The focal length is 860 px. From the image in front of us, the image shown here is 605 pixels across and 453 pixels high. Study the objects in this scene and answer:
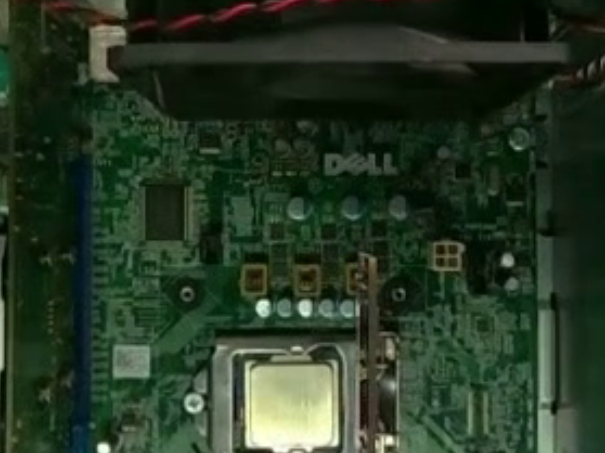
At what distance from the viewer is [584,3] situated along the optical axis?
0.683ft

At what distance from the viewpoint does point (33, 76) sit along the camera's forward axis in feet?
0.82

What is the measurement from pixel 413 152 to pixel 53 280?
0.428ft

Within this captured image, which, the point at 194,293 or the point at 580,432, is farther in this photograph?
the point at 194,293

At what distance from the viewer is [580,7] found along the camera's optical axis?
0.21 meters

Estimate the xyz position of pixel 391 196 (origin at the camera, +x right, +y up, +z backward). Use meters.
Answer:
(0.032, 0.011, -0.307)

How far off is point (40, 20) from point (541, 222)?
0.19 metres

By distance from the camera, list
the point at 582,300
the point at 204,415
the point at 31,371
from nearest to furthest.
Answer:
the point at 31,371 < the point at 582,300 < the point at 204,415

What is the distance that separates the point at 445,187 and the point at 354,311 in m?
0.06

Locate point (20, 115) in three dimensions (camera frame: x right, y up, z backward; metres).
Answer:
(-0.079, 0.031, -0.241)

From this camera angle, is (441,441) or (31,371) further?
(441,441)

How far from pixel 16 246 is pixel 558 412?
19.7 centimetres

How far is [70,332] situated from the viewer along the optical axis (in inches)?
11.34

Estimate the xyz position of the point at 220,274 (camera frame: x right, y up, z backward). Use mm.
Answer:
(-29, -17, -307)

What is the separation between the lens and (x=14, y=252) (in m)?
0.23

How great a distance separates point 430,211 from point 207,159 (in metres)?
0.08

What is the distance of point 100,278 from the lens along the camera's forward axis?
30.7 cm

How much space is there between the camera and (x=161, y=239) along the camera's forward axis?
0.30 metres

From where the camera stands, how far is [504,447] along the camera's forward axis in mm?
308

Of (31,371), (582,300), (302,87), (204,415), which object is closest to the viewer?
(302,87)

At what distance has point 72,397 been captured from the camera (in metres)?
0.29

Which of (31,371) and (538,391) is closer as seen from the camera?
(31,371)

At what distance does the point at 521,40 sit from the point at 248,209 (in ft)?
0.51
